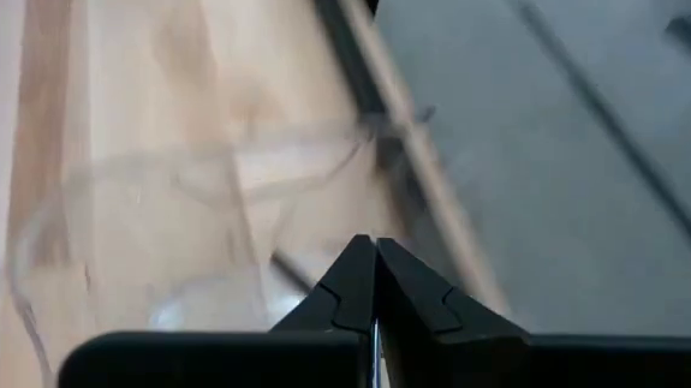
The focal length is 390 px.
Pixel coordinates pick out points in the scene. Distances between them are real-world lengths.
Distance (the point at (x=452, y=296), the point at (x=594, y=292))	58.3 inches
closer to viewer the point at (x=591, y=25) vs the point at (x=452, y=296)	the point at (x=452, y=296)
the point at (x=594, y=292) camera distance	50.7 inches
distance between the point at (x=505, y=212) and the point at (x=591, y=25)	46.2 inches
